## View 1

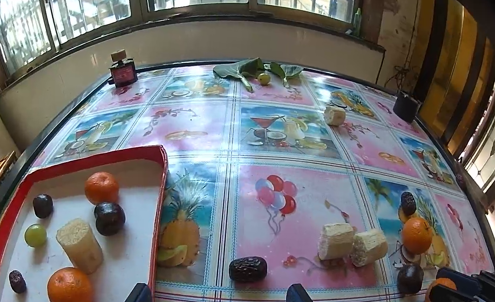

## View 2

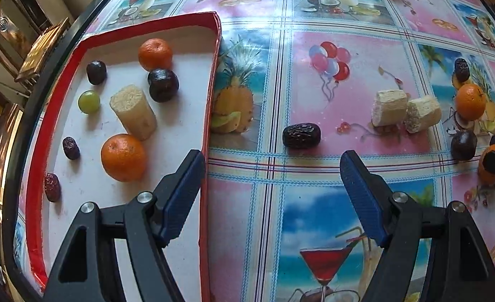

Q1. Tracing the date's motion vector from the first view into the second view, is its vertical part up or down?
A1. up

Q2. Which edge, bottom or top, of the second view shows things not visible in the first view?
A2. bottom

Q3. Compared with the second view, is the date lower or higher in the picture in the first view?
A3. lower

